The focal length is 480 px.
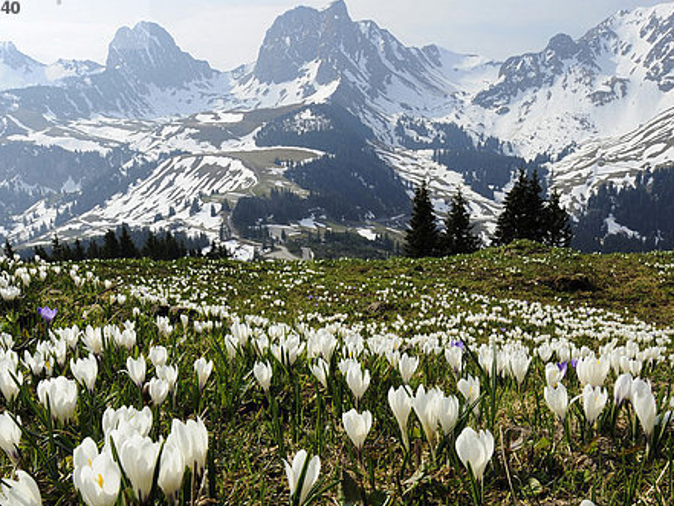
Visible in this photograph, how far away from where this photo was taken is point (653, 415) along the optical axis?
6.85 ft

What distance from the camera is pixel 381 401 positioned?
3083 mm

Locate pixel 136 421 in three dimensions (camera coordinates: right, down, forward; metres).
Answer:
(-0.77, 0.65, 1.96)

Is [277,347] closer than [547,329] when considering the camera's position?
Yes

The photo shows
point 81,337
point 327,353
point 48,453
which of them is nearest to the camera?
point 48,453

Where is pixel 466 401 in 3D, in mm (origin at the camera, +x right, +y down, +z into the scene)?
(681, 773, 2492)

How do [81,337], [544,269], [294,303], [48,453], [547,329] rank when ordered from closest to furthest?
[48,453], [81,337], [547,329], [294,303], [544,269]

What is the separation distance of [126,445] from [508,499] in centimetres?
156

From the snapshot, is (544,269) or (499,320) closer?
(499,320)

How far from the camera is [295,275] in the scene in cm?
2085

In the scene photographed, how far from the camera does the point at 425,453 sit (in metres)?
2.44

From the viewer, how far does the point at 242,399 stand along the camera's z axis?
321cm

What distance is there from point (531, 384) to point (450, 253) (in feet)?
182

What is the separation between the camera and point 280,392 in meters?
3.40

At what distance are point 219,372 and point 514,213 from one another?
58.6m

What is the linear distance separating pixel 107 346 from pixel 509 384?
3.12m

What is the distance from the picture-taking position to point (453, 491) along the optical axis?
6.90 feet

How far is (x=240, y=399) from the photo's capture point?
3.22 meters

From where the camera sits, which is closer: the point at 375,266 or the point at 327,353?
the point at 327,353

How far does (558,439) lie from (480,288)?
1733 cm

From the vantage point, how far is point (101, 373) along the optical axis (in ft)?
12.0

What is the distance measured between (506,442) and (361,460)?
0.74 m

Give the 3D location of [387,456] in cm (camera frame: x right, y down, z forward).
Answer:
(26, 103, 247)
